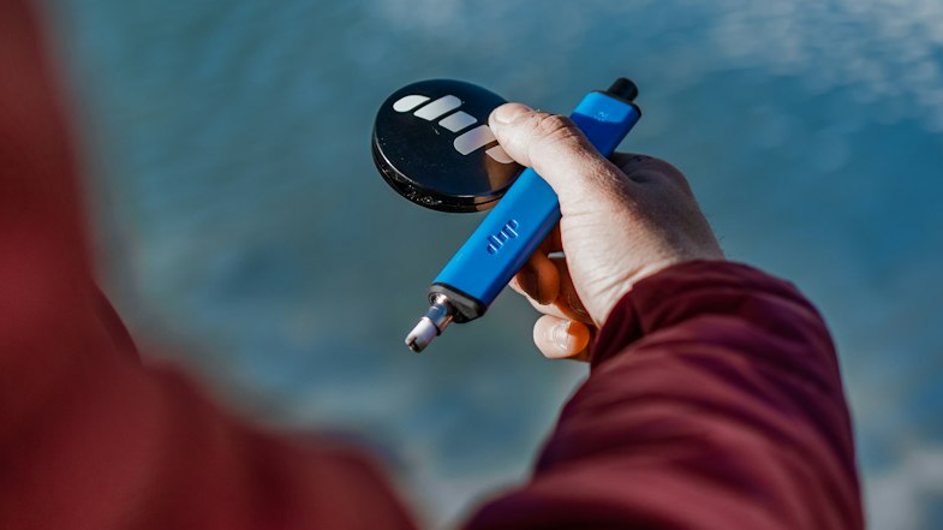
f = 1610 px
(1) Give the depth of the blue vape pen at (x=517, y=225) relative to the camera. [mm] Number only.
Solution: 588
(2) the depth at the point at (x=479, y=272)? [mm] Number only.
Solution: 584
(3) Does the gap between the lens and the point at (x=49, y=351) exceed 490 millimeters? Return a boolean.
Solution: false
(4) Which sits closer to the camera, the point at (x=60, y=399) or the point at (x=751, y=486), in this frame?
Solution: point at (x=60, y=399)
